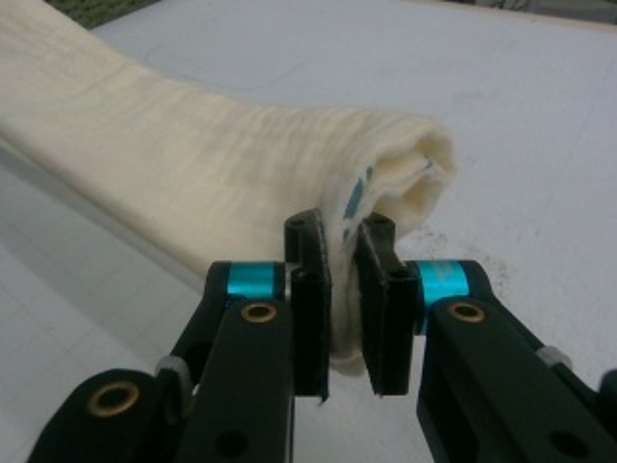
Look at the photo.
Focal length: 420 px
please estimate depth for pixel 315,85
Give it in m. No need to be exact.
Around 0.31 meters.
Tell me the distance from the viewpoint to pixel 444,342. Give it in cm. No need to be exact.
I'd say 7 centimeters.
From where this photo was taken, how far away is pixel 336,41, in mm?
371 millimeters.
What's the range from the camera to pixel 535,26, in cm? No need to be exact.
I'd say 37 centimeters.
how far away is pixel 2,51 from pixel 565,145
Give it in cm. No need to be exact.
Straight line: 31 centimeters.
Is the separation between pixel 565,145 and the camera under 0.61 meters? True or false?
True
